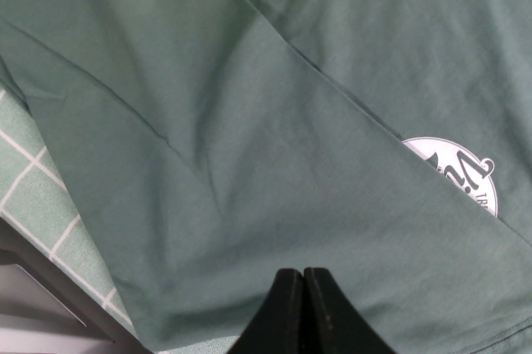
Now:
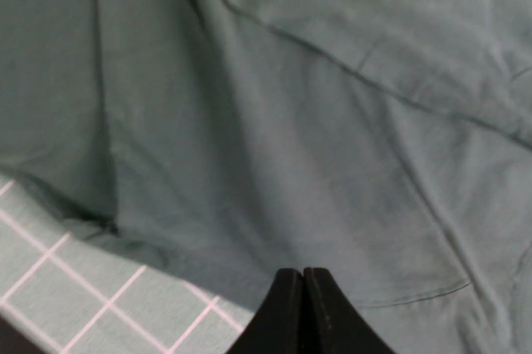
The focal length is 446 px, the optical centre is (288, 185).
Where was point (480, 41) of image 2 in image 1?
out of view
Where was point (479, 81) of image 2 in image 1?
out of view
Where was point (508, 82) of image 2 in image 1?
out of view
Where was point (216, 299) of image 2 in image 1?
hidden
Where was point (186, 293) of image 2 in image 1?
hidden
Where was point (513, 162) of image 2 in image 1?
out of view
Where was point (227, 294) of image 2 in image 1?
hidden
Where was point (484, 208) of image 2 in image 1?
out of view
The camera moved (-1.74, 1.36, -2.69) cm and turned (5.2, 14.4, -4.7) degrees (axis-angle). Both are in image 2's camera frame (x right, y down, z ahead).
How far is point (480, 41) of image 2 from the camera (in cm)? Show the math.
In image 1: out of view, so can't triangulate
Depth by eye ≈ 35.4 cm
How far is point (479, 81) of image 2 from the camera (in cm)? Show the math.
In image 1: out of view, so can't triangulate
Depth by eye ≈ 34.7 cm
